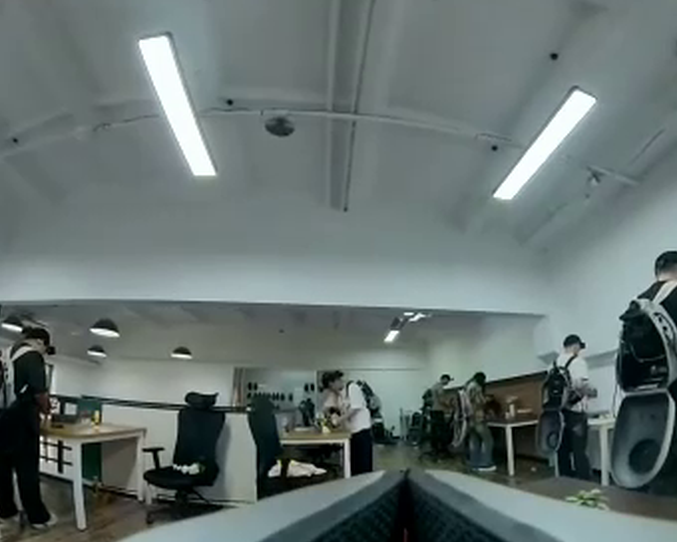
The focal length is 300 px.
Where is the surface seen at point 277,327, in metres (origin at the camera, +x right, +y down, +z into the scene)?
(-1.143, 1.027, 5.574)

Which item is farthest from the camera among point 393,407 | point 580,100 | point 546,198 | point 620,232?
point 393,407

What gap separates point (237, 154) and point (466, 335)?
505.5cm

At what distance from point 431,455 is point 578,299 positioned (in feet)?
13.159

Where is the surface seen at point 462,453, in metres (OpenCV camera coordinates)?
(2.197, 3.332, 4.523)

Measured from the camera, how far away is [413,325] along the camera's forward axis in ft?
18.633

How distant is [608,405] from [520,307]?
5.269 ft

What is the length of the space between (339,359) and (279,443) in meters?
2.843

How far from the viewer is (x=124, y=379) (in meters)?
5.160

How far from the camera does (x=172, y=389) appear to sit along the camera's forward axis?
5.141 metres

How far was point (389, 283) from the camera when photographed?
3.395 metres

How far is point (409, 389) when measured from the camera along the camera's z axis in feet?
17.220

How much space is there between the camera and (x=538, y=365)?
3.572 meters

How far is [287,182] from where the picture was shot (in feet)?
12.023

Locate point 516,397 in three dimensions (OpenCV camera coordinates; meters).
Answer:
(2.899, 2.047, 4.070)

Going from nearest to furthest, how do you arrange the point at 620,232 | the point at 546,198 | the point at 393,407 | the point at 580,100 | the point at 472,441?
the point at 580,100
the point at 620,232
the point at 546,198
the point at 472,441
the point at 393,407

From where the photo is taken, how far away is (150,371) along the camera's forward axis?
17.331ft

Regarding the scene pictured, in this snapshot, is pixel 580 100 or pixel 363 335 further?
pixel 363 335

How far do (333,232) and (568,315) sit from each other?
3.112 meters

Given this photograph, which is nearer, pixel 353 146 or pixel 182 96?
pixel 182 96

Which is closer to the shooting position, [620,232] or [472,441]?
[620,232]

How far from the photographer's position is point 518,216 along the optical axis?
348.7 cm

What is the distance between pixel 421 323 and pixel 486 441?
259.5cm
